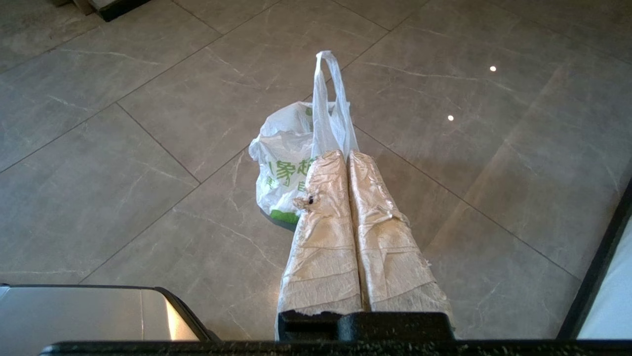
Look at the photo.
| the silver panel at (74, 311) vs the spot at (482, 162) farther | spot at (482, 162) |
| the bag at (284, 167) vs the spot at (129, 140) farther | spot at (129, 140) |
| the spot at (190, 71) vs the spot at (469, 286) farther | spot at (190, 71) |
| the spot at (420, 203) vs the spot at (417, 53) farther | spot at (417, 53) |
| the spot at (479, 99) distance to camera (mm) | 965 |
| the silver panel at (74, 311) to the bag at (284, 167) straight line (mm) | 395 |
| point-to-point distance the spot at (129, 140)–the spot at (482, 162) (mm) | 967 |
